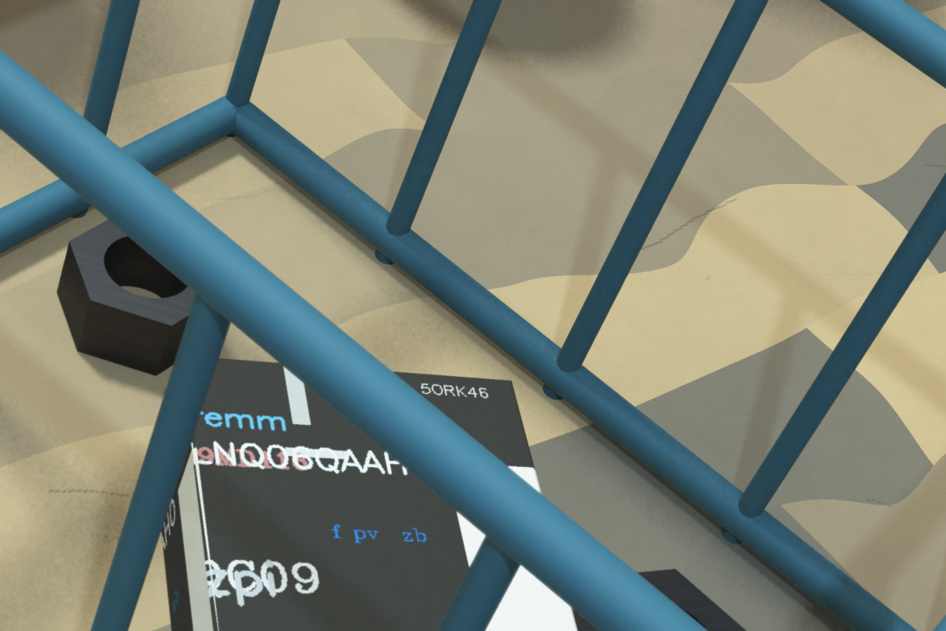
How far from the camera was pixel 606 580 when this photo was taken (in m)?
0.27

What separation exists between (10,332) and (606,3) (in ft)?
0.81

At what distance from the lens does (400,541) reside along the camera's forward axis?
1.328 ft

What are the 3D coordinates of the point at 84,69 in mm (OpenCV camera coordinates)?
(-101, -64, 524)

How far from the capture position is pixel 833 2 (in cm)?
39.8

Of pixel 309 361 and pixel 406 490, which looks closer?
pixel 309 361

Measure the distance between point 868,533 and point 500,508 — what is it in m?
0.24

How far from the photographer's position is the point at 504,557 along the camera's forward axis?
27.4cm

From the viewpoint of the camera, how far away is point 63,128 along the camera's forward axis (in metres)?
0.29

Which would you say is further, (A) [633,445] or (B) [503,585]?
(A) [633,445]

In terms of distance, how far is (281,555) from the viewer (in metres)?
0.39

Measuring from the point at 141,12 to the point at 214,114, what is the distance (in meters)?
0.05

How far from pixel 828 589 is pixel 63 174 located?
0.24 m

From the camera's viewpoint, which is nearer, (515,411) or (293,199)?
(515,411)

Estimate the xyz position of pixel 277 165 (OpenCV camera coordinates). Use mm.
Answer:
(-50, -38, 514)

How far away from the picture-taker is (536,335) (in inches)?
19.32

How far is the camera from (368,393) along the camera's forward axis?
27.6cm
